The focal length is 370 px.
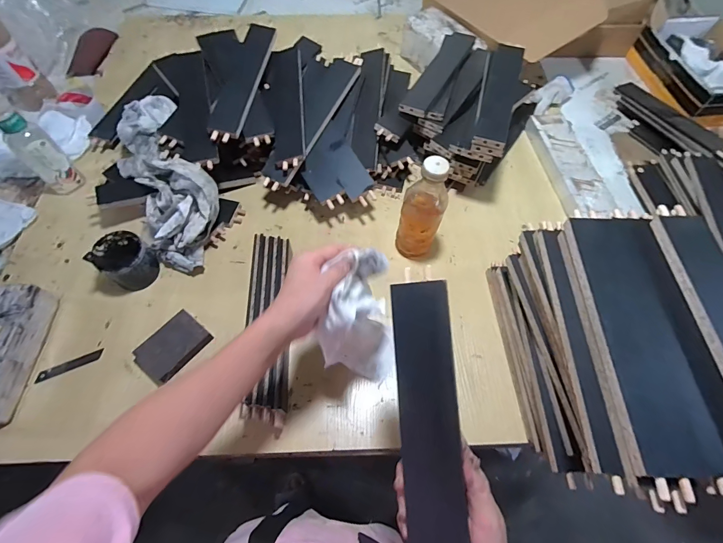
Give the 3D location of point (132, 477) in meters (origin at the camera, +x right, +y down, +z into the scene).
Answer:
(-0.206, 0.186, 0.334)

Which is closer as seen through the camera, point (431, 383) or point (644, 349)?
point (431, 383)

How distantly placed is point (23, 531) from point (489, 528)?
1.166 ft

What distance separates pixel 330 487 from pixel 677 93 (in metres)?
1.499

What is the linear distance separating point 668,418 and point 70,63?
1392mm

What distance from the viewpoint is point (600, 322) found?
401 millimetres

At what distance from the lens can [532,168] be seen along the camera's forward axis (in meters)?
0.816

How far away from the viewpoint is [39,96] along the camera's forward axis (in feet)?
2.932

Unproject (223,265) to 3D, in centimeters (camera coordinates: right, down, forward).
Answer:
(-25.3, -1.2, 68.0)

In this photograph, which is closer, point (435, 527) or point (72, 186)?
point (435, 527)

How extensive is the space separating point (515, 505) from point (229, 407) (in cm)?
131.2

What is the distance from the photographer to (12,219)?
28.61 inches

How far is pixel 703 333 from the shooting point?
0.390m

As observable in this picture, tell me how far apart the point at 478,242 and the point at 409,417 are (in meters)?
0.455

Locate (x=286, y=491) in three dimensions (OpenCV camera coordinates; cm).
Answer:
(-25.4, 74.6, 125.9)

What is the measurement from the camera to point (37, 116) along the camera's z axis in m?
0.770

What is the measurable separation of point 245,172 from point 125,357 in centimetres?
40.9

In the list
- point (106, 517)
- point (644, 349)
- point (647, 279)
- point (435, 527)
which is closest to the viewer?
point (106, 517)

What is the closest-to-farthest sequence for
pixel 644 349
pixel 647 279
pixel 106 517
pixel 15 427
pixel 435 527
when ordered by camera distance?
pixel 106 517 → pixel 435 527 → pixel 644 349 → pixel 647 279 → pixel 15 427

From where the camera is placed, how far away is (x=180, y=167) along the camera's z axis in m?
0.640

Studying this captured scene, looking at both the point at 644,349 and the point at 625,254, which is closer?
the point at 644,349

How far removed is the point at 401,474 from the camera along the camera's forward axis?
1.159 feet

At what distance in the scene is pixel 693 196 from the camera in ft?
2.453
